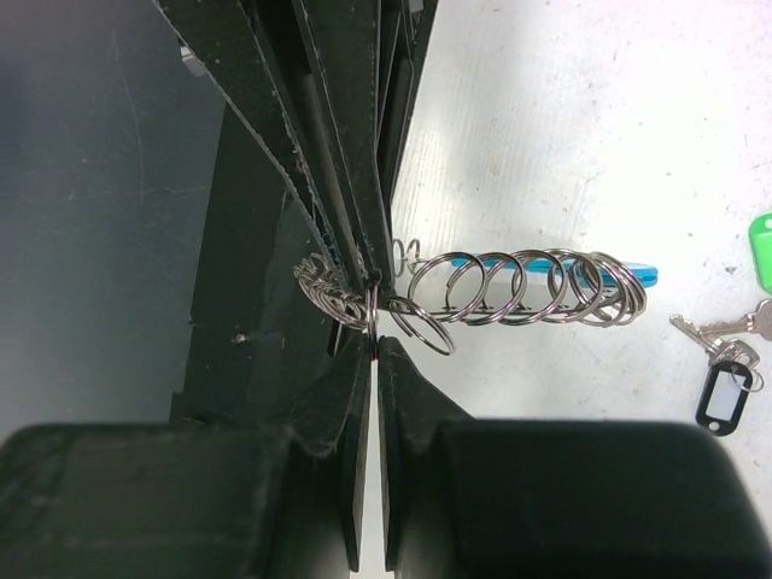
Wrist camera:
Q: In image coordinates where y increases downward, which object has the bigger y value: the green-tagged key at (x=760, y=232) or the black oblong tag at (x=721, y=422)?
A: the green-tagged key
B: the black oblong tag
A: B
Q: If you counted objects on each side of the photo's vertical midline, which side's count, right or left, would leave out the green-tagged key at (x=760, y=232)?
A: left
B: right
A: A
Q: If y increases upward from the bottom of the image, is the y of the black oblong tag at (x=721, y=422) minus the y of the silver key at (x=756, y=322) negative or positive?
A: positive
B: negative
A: B
